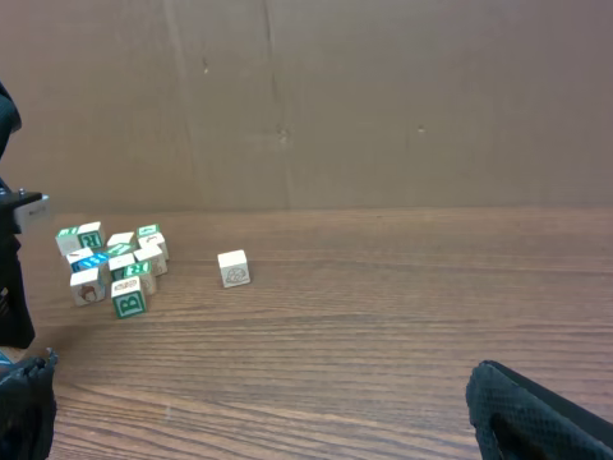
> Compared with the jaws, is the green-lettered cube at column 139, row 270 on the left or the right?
Left
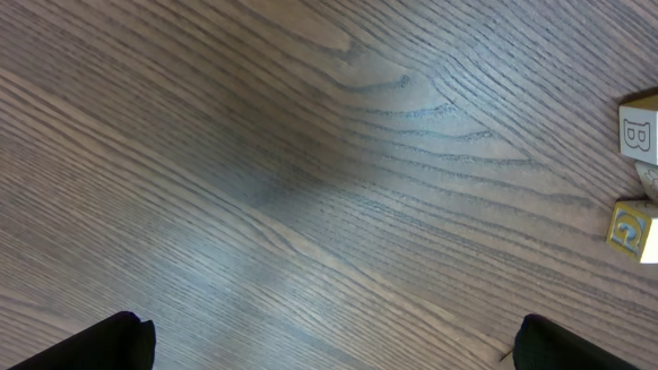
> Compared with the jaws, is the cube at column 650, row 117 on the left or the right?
Right
